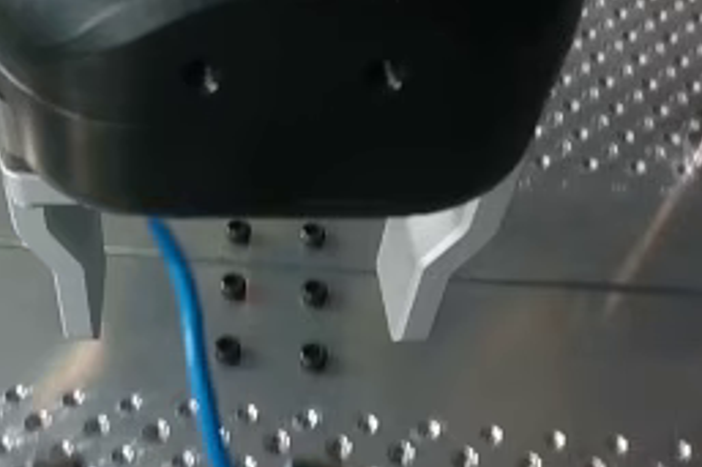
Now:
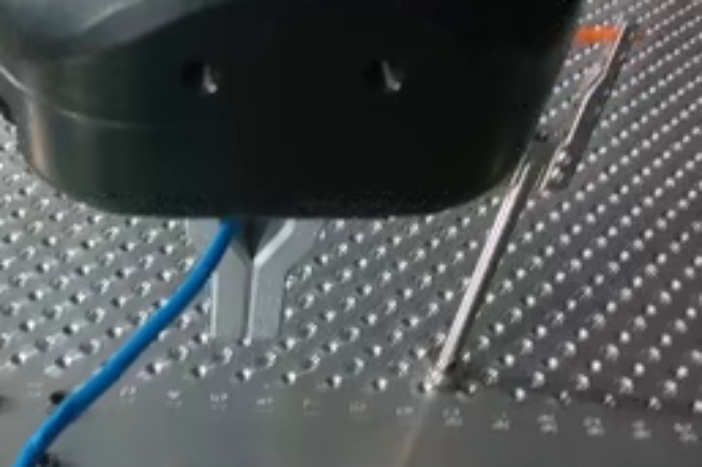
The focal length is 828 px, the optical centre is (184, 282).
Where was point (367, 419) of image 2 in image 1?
[629, 198]
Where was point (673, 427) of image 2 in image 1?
out of view
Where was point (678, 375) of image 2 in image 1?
out of view
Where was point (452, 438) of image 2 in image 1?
out of view
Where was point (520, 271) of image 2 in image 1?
out of view
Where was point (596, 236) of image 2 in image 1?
out of view
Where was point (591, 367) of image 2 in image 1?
out of view
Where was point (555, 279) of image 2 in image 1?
out of view
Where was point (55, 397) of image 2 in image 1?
hidden
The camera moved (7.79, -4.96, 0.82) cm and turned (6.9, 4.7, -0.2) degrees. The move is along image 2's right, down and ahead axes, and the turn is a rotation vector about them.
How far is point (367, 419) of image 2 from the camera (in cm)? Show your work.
Same point in image 1: (629, 198)
Lens distortion: small
Without the rotation = (629, 198) rotated by (-6.9, -4.7, 0.2) degrees = (543, 301)
Shift in x = 543 - 367 = 176 px
Pixels from centre = 543 - 184 = 359 px
Depth = (focal length * move right - pixels from centre * move ahead) / shift = (828 * 7.79 - 359 * 0.82) / 176 = (6450.12 - 294.38) / 176 = 6155.74 / 176 = 35.0 cm
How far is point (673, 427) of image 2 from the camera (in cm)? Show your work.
Same point in image 1: out of view, so can't triangulate
Depth by eye: about 35.8 cm
